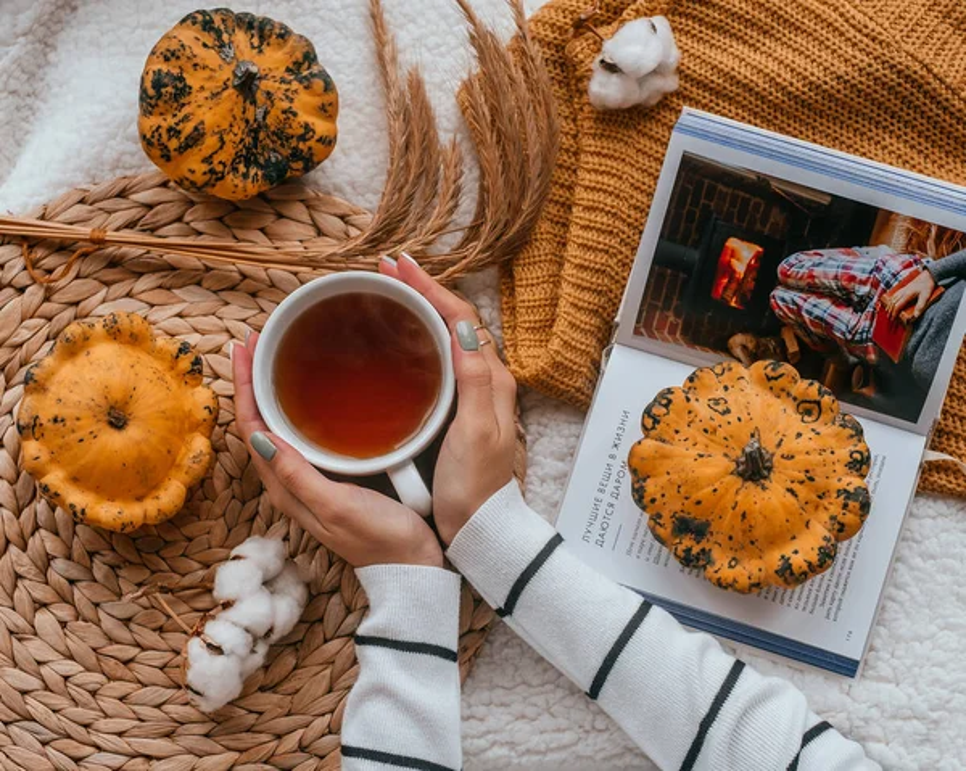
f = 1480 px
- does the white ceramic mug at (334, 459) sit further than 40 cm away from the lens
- yes
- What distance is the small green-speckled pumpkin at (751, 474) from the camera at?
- Its depth is about 74.2 cm.
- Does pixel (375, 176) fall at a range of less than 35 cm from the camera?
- no
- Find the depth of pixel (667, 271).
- Somewhere near 81.3 cm.
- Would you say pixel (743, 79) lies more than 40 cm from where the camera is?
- yes
